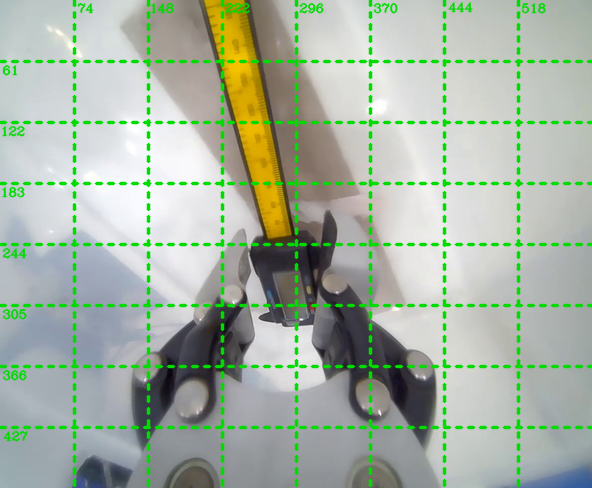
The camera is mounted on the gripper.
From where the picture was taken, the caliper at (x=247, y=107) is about 8.6 cm away.
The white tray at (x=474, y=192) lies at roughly 12.9 cm from the camera.
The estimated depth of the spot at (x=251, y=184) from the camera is 10.4 cm.
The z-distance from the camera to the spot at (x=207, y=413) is 5.6 cm.
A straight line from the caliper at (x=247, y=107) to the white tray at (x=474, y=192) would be 12.5 cm long.
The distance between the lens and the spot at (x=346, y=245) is 10.3 cm.
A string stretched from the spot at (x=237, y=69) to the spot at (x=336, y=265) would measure 8.1 cm.
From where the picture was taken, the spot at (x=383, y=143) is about 11.6 cm away.
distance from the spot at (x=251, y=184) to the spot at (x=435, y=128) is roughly 9.2 cm
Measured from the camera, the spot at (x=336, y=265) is 9.7 cm away.
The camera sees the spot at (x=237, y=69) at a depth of 8.0 cm.
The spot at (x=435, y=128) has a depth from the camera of 11.2 cm.
